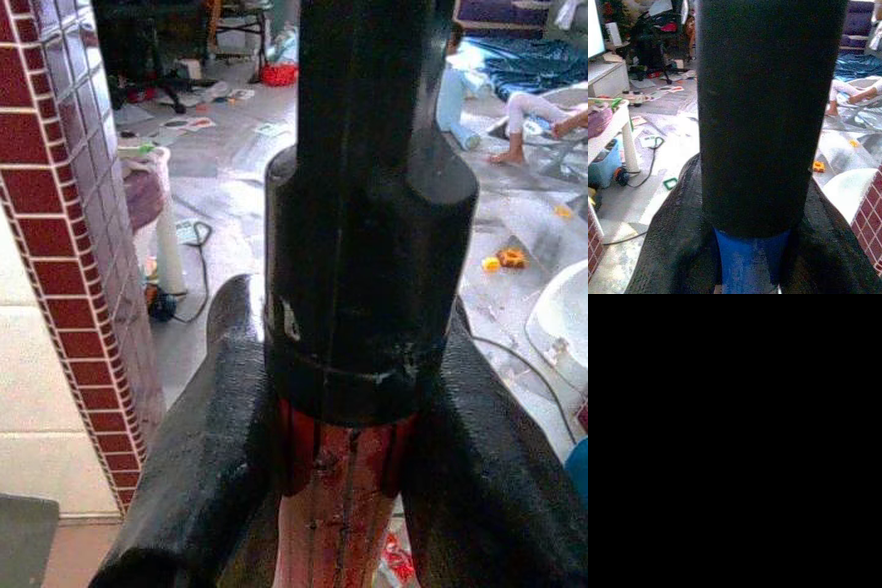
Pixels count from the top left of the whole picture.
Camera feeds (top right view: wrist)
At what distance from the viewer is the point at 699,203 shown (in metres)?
0.062

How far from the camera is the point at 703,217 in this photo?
62 millimetres

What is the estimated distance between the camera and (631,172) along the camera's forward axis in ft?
4.053

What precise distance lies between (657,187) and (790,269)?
1218mm

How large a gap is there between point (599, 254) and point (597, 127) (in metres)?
0.455

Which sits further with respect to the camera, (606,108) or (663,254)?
(606,108)

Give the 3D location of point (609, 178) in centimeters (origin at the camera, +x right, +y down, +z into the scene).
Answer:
(-60.3, 15.1, 116.1)

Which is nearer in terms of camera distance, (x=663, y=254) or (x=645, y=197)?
(x=663, y=254)

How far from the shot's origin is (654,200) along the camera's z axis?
113.0 cm

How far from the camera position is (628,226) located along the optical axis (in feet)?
3.304

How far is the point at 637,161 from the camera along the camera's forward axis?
1247mm

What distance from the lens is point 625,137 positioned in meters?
1.139

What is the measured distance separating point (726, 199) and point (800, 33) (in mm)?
40

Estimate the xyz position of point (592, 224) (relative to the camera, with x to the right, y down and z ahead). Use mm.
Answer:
(-482, 262, 815)

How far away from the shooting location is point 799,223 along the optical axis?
62 millimetres

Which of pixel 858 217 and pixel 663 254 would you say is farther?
pixel 858 217

